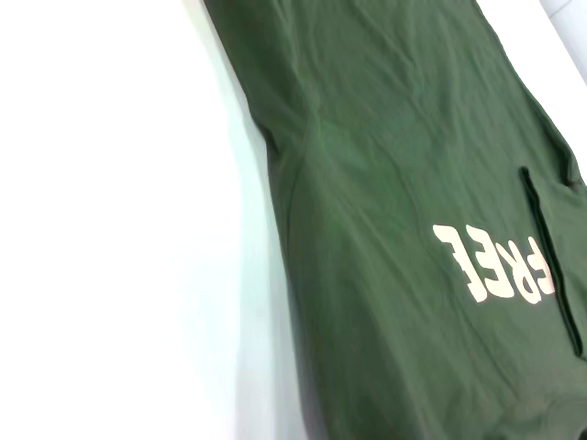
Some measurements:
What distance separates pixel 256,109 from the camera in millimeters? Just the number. 300
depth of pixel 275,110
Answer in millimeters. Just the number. 301
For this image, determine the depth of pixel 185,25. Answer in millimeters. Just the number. 295
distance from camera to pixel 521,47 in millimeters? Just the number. 760
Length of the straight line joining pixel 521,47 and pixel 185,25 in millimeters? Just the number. 608
